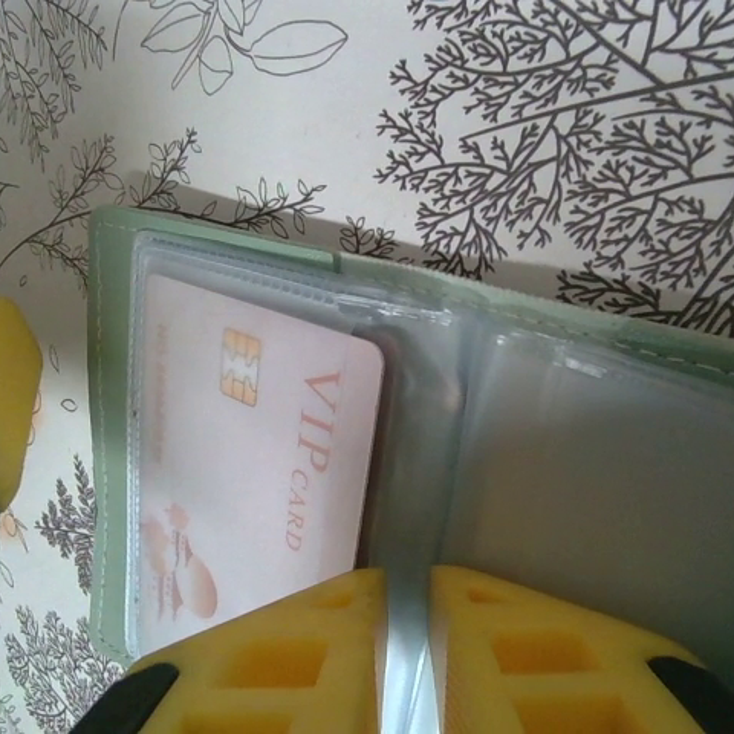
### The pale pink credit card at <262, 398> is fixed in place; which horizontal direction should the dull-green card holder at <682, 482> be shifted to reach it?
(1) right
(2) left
(2) left

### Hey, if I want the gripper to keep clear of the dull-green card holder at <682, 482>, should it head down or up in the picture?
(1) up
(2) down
(2) down

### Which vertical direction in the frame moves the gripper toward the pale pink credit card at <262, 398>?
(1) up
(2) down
(1) up

